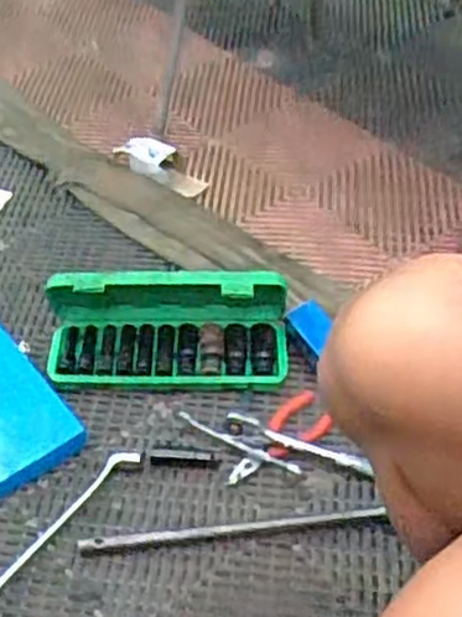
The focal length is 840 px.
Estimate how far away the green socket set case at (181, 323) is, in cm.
101.8
